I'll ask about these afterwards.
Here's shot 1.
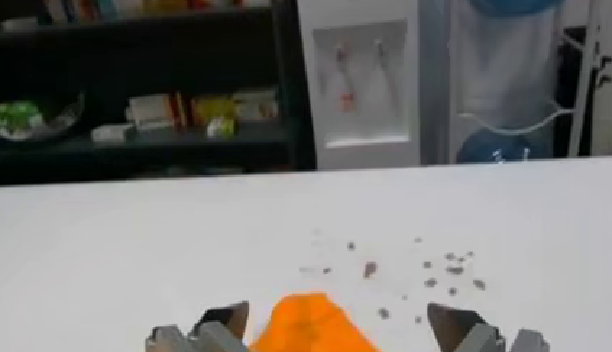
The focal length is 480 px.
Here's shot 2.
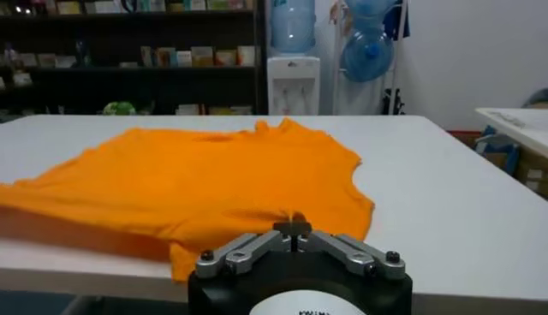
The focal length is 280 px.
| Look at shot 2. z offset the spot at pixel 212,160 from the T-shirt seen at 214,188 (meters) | 0.10 |
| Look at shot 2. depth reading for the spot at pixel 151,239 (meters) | 0.29 |
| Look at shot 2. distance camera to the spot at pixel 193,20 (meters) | 1.86 |
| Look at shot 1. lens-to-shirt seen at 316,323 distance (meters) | 0.26 |
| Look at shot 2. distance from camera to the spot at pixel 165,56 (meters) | 1.89 |
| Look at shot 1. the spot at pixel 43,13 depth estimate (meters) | 1.69 |
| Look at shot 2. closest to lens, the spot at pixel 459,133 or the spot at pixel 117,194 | spot at pixel 117,194 |
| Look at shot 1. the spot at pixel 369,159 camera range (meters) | 1.37 |
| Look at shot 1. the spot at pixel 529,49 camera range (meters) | 1.53 |
